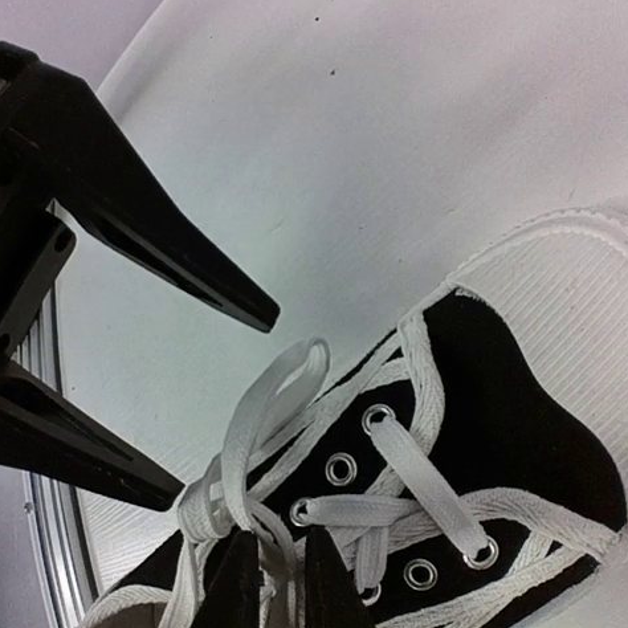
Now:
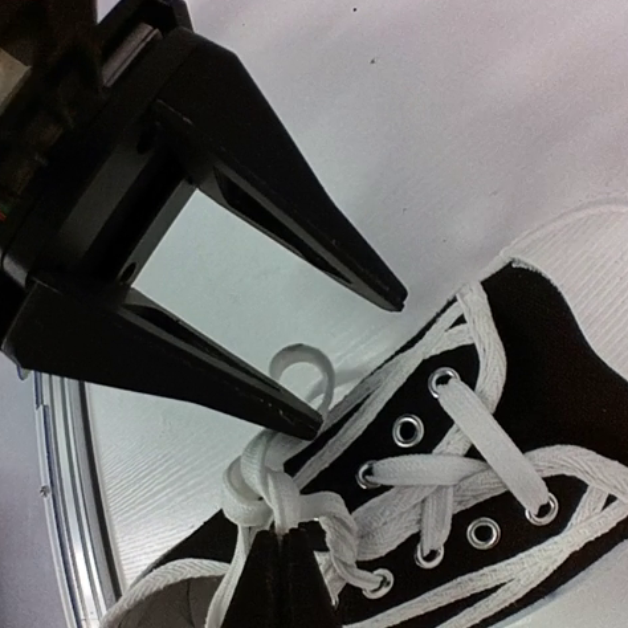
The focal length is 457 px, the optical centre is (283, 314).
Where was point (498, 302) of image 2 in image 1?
[440, 334]
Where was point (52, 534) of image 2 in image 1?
[36, 550]
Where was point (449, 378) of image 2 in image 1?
[384, 415]
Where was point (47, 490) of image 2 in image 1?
[30, 507]
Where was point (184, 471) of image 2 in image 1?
hidden
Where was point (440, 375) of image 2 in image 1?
[374, 412]
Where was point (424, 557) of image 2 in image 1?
[360, 594]
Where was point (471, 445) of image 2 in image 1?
[404, 487]
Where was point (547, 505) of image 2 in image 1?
[487, 549]
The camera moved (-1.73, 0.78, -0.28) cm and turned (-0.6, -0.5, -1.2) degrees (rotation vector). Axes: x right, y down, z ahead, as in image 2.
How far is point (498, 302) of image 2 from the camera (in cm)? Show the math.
In image 1: (440, 334)
Lens distortion: too large to triangulate
Depth ≈ 11.3 cm
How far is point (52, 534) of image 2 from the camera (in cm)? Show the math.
In image 1: (36, 550)
Lens distortion: too large to triangulate
Depth ≈ 34.5 cm
